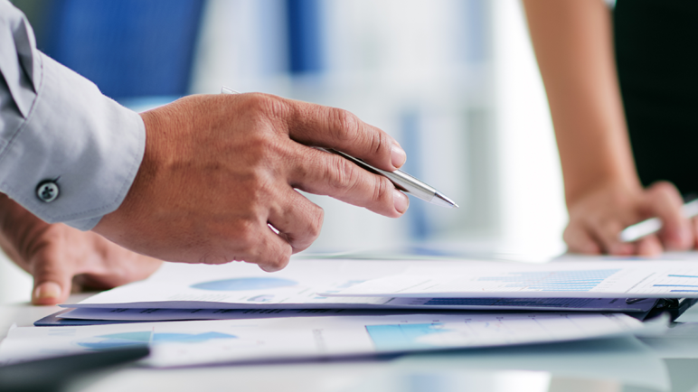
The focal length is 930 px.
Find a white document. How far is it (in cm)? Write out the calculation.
Location: (311, 337)
Edges: (0, 347), (640, 328)
Span in pixels = √((640 - 0)² + (347 - 328)²) = 640 px
True span ≈ 27.7 cm
Depth = focal length × true span / span in pixels = 930 × 27.7 / 640 = 40.3 cm
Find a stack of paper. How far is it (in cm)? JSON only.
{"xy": [371, 307], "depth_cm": 46.2}
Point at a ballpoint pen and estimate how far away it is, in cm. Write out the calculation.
Location: (394, 176)
Edges: (222, 92), (457, 207)
Span in pixels = √((457 - 222)² + (207 - 92)²) = 262 px
True span ≈ 14.2 cm
Depth = focal length × true span / span in pixels = 930 × 14.2 / 262 = 50.4 cm
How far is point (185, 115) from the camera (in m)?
0.489
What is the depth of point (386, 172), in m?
0.504
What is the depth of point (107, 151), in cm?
46.6
